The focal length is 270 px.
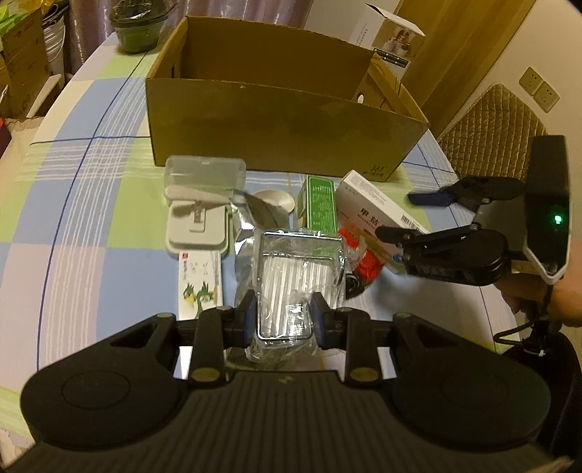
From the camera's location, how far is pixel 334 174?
0.375m

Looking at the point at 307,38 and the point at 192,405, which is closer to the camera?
the point at 192,405

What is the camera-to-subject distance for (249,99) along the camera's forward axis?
25.2cm

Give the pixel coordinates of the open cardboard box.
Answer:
[280,135]

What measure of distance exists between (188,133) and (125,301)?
0.627 feet

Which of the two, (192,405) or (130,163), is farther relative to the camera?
(130,163)

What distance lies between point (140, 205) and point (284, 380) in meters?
0.288

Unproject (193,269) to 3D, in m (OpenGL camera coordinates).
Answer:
(-0.094, -0.024, -0.248)

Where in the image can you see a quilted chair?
(491, 124)

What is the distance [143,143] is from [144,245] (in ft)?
0.511

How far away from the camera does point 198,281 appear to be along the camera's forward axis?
24.5cm

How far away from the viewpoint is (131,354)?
0.211ft

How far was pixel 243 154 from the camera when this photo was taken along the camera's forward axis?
31.8cm

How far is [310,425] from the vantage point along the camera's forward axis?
0.155 feet

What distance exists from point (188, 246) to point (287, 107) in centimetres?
17.9

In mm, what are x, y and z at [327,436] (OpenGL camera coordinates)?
(7, -38, -44)

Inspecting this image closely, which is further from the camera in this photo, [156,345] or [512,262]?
[512,262]

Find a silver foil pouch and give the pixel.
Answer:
[251, 226]

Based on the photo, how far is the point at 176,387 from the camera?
0.055m

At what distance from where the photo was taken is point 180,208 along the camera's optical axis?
26.5 cm

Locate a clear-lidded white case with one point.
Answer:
(200, 204)
